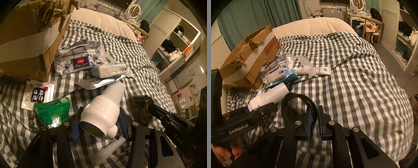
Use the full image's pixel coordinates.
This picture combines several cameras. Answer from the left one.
Quick one: depth of the spot at pixel x=136, y=144? Answer: 4.7 cm
The spot at pixel x=155, y=79 or the spot at pixel x=93, y=101: which one is nearer the camera? Answer: the spot at pixel x=93, y=101
Tell me the distance from the camera to the spot at pixel x=52, y=41. Answer: 7.8 cm
Taking depth into account, what's the distance between the spot at pixel x=155, y=79 and the spot at pixel x=93, y=101? Answer: 33.1 cm
The spot at pixel x=128, y=135 is less than 3 cm from camera, true? Yes or no? Answer: no
